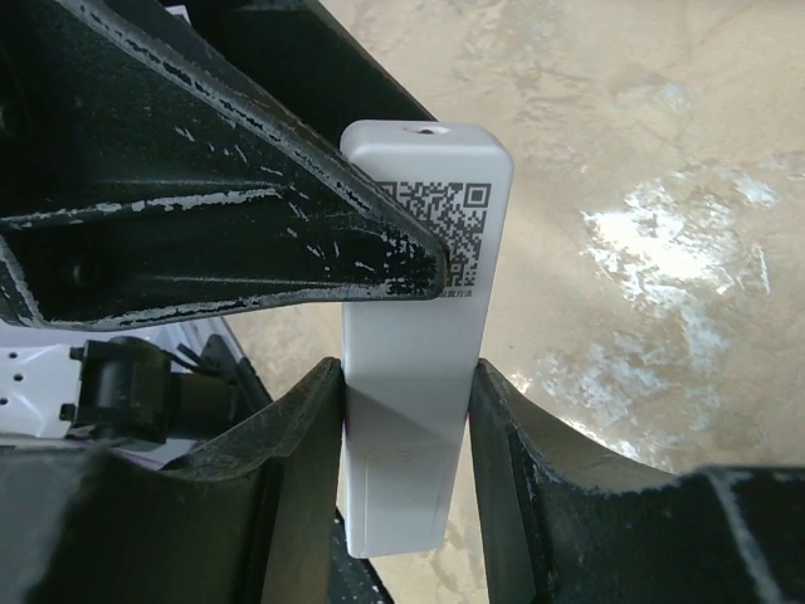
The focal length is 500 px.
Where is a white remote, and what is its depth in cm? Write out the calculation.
Pixel: (411, 352)
Endpoints: (343, 339), (480, 337)
Size in pixels = sqrt((480 - 343)**2 + (339 - 337)**2) = 137 px
Actual size ~ 3.3 cm
Depth = focal length * actual size / size in pixels = 500 * 3.3 / 137 = 12.0 cm
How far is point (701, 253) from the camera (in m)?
0.238
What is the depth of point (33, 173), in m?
0.087
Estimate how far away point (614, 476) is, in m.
0.071
